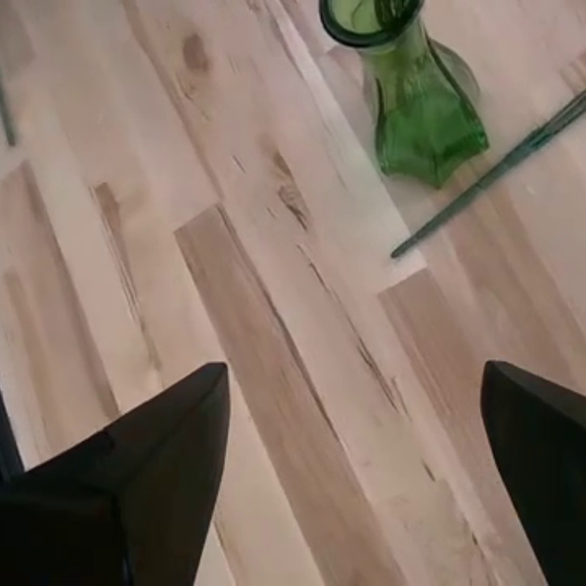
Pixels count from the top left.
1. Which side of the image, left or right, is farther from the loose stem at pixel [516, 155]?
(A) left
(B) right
A
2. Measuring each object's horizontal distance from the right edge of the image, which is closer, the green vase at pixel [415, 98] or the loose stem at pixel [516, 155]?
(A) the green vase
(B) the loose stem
B
